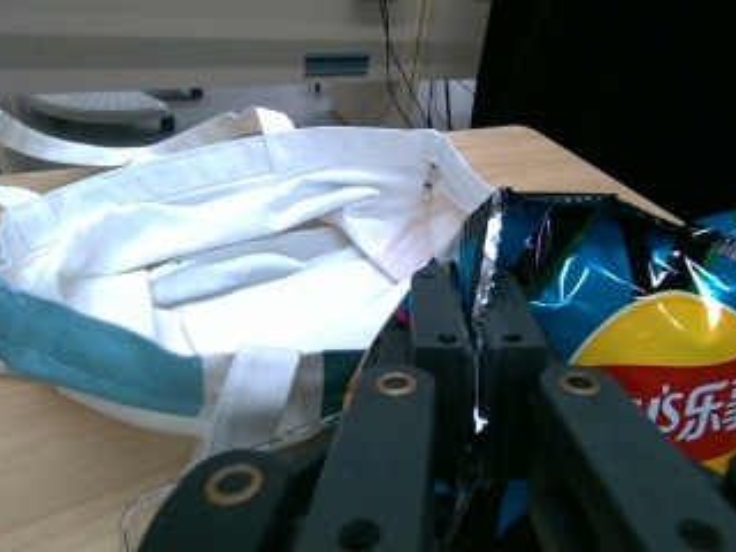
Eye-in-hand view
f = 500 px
Input: In this photo, does the surface at x=428, y=362 lie less than 200 mm from the point the shot was taken from?
Output: Yep
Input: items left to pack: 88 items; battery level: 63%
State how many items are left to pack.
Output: 88 items
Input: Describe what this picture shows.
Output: A black gripper holds a shiny Lay's chip bag beside an open white and teal tote bag on a wooden table.
Input: Nearer to camera: the surface at x=277, y=93, or the chip bag at pixel x=656, y=346? Tell me briefly.
Output: The chip bag at pixel x=656, y=346 is closer.
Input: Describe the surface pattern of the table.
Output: light wood grain
Input: how far away is the surface at x=77, y=47 from the surface at x=428, y=362
Report lengths in millimetres. Tell me briefly.
Output: 1483 mm
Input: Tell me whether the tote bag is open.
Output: Yes, it is open.
Input: Is the surface at x=389, y=113 or the surface at x=649, y=348 the nearer one? Tell me briefly.
Output: The surface at x=649, y=348 is the nearer one.
